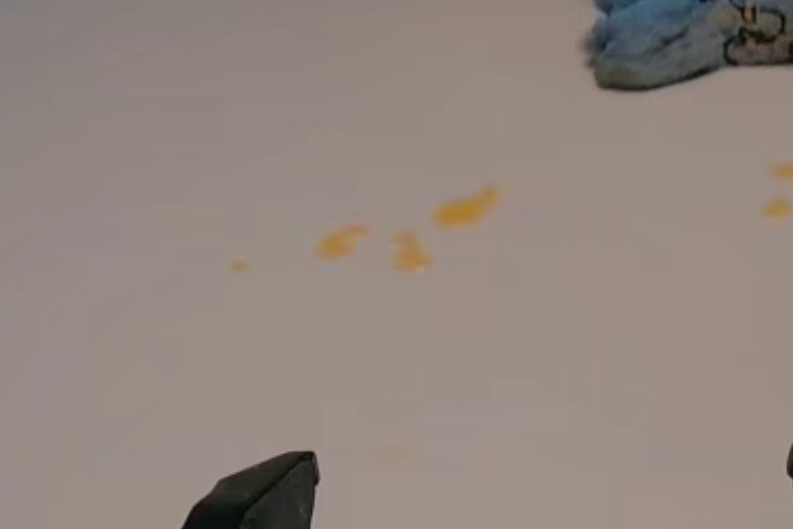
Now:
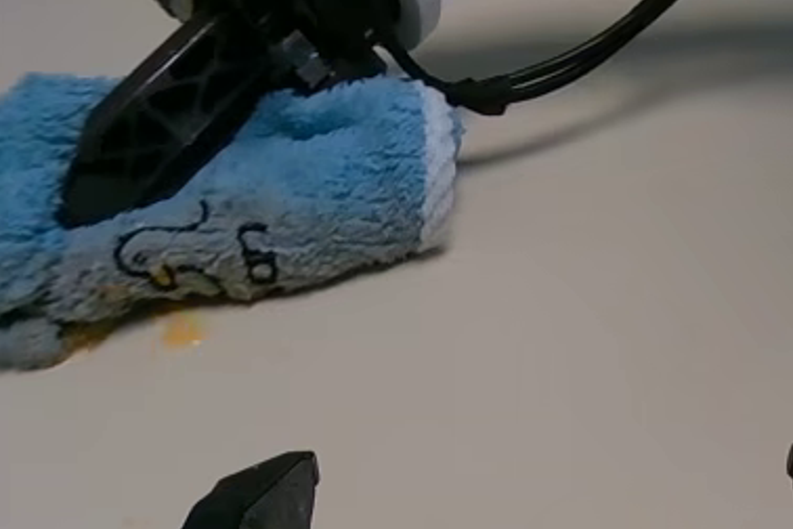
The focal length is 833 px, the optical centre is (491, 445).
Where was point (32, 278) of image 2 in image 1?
moved
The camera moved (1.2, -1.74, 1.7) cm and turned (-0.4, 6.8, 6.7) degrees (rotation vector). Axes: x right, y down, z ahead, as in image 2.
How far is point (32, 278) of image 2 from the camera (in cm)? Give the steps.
Same point in image 1: it moved, so can't triangulate
Depth by eye ≈ 24.7 cm
